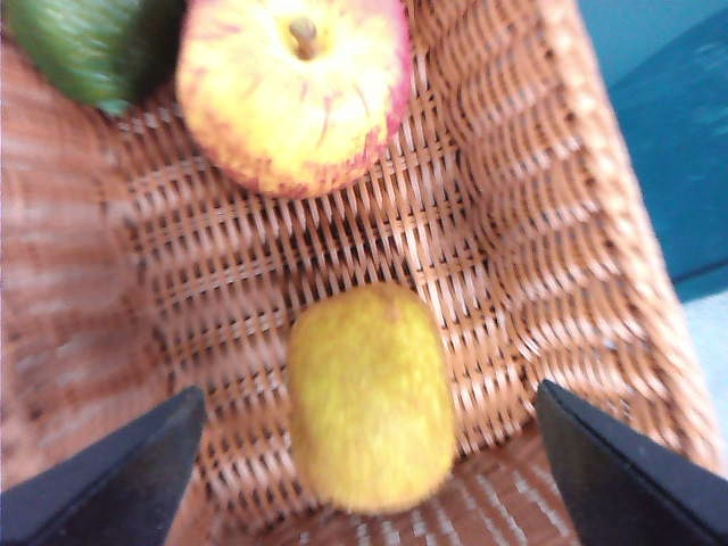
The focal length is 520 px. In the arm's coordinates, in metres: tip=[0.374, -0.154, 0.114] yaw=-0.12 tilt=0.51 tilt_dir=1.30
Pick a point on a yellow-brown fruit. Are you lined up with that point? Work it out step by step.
Yellow-brown fruit: pixel (365, 386)
Where the gripper would land: (368, 389)
Gap right in the image ~ -0.001 m
Gap up in the image ~ 0.001 m
Image right, in the arm's axes = (cos(yaw), sin(yaw)) = (cos(-0.12), sin(-0.12)) = (0.993, -0.120)
Image up, in the arm's axes = (-sin(yaw), cos(yaw)) = (0.120, 0.993)
Move = gap right * image right + gap up * image up = -0.001 * (0.993, -0.120) + 0.001 * (0.120, 0.993) = (-0.001, 0.001) m
Goal = tip + move = (0.374, -0.154) + (-0.001, 0.001) = (0.373, -0.153) m
Distance to move = sqrt((-0.001)**2 + 0.001**2) = 0.001 m
Lined up (within 0.02 m)? 0.001 < 0.02, so yes
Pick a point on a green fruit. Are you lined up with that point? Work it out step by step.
Green fruit: pixel (87, 47)
Where the gripper would land: (368, 389)
Gap right in the image ~ -0.085 m
Gap up in the image ~ 0.104 m
Image right, in the arm's axes = (cos(yaw), sin(yaw)) = (cos(-0.12), sin(-0.12)) = (0.993, -0.120)
Image up, in the arm's axes = (-sin(yaw), cos(yaw)) = (0.120, 0.993)
Move = gap right * image right + gap up * image up = -0.085 * (0.993, -0.120) + 0.104 * (0.120, 0.993) = (-0.072, 0.113) m
Goal = tip + move = (0.374, -0.154) + (-0.072, 0.113) = (0.302, -0.041) m
Distance to move = sqrt((-0.072)**2 + 0.113**2) = 0.134 m
Lined up (within 0.02 m)? 0.134 >= 0.02, so no
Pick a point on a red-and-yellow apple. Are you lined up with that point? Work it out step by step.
Red-and-yellow apple: pixel (292, 90)
Where the gripper would land: (368, 389)
Gap right in the image ~ -0.021 m
Gap up in the image ~ 0.080 m
Image right, in the arm's axes = (cos(yaw), sin(yaw)) = (cos(-0.12), sin(-0.12)) = (0.993, -0.120)
Image up, in the arm's axes = (-sin(yaw), cos(yaw)) = (0.120, 0.993)
Move = gap right * image right + gap up * image up = -0.021 * (0.993, -0.120) + 0.080 * (0.120, 0.993) = (-0.011, 0.082) m
Goal = tip + move = (0.374, -0.154) + (-0.011, 0.082) = (0.363, -0.072) m
Distance to move = sqrt((-0.011)**2 + 0.082**2) = 0.083 m
Lined up (within 0.02 m)? 0.083 >= 0.02, so no
